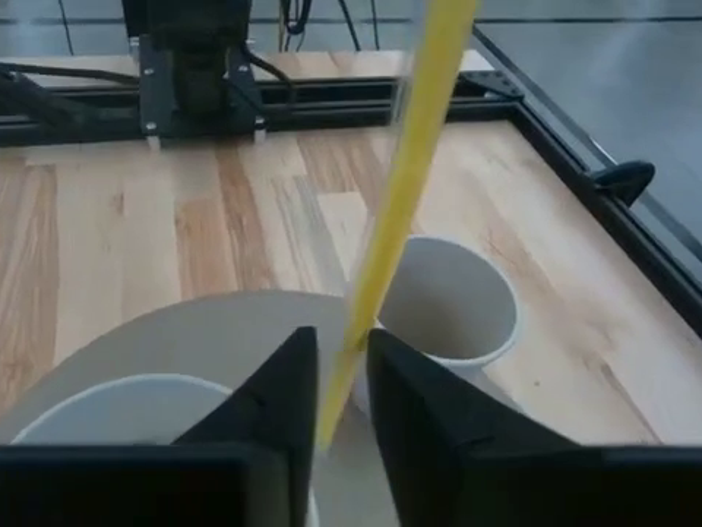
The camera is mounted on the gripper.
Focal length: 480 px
Say whether the white cup at [451, 312] is left of the gripper.
A) No B) Yes
Answer: A
Which way is the thin yellow stick at [435, 70], left or right of the gripper jaws?
A) right B) left
Answer: A
Along the direction of approach, how far does the white cup at [451, 312] lie ahead of the tips?
A) 15.6 cm B) 3.3 cm C) 1.5 cm D) 7.2 cm
Answer: A
